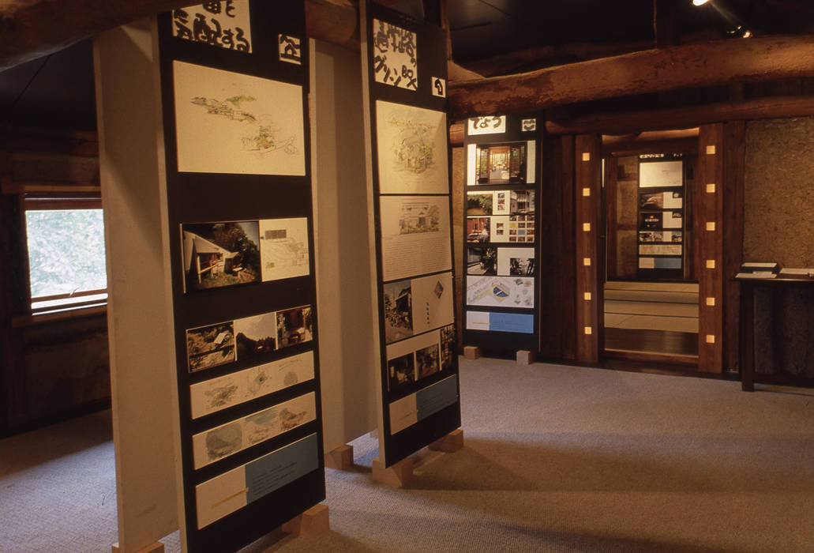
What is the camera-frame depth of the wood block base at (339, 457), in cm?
396.1
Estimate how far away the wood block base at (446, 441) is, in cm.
421.3
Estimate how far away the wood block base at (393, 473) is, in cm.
373.2
